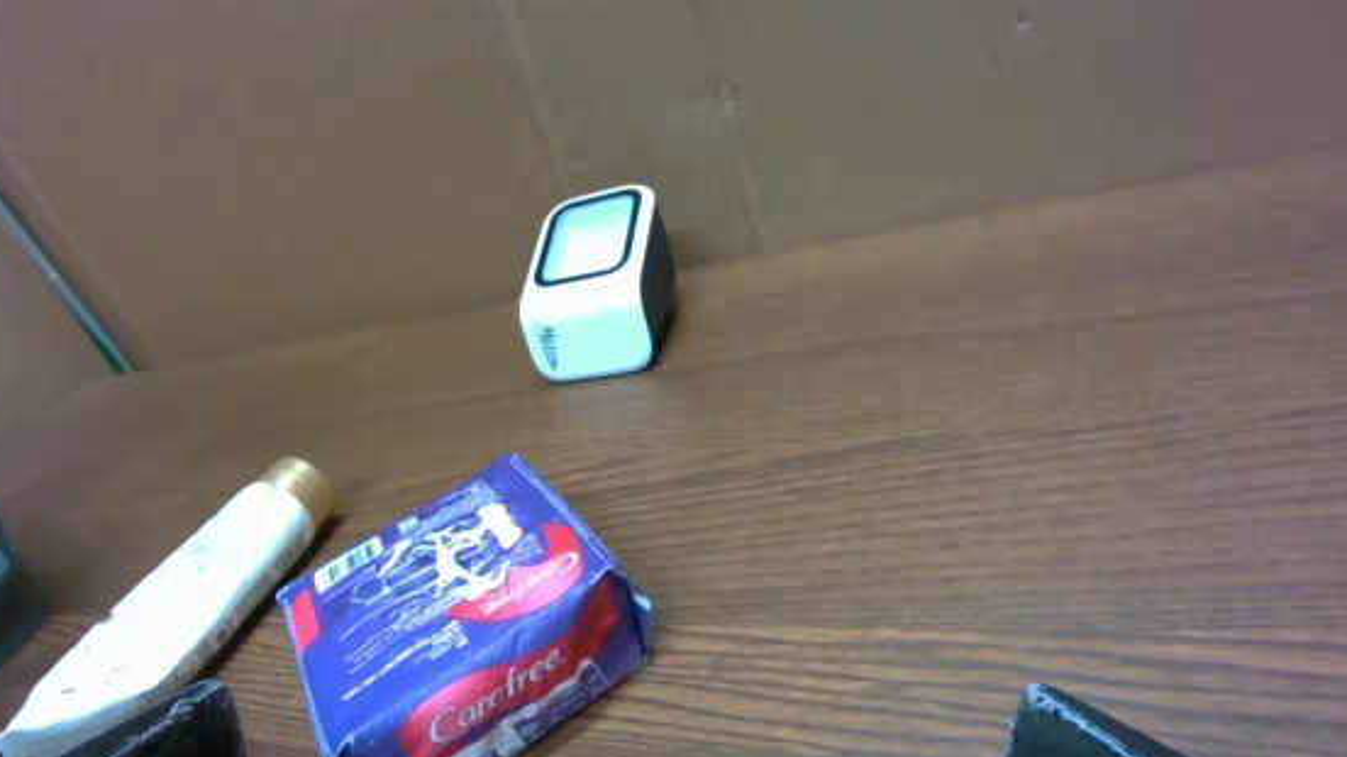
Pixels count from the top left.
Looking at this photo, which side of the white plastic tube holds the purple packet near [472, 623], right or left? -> right
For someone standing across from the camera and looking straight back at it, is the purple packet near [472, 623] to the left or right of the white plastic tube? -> left
